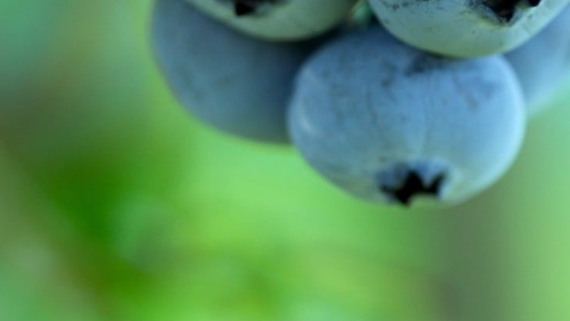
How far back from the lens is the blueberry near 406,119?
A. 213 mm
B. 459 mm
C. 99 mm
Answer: C
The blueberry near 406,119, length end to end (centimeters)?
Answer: 1.6 cm
